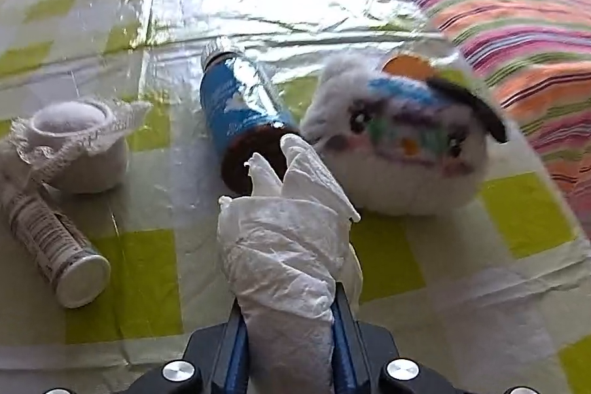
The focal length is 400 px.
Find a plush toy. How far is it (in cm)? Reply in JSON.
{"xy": [405, 148], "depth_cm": 17.4}
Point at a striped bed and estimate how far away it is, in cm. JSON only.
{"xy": [585, 44], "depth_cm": 36.7}
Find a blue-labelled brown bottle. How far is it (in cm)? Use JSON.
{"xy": [241, 112], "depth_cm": 18.2}
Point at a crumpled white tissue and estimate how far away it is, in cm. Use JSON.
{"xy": [284, 266], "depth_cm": 10.2}
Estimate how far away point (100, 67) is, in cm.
27.3
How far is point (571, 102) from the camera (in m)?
0.33
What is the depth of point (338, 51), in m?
0.30
